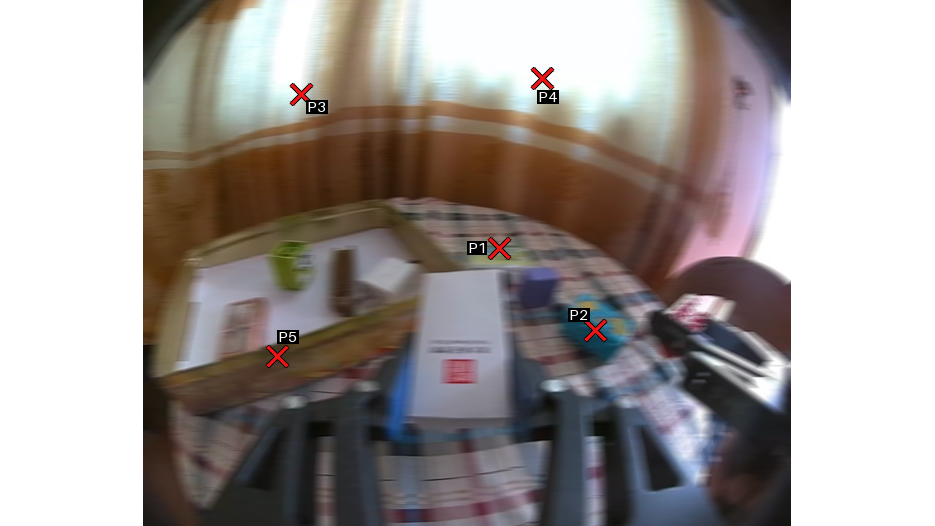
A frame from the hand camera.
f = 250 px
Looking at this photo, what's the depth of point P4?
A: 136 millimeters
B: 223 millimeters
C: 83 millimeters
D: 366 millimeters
D

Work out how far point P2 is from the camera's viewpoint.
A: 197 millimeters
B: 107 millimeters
A

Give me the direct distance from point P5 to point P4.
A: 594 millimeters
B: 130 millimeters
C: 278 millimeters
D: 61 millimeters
A

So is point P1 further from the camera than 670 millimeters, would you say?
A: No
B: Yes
A

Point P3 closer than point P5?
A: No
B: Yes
A

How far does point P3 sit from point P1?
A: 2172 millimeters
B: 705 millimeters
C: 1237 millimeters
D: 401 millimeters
B

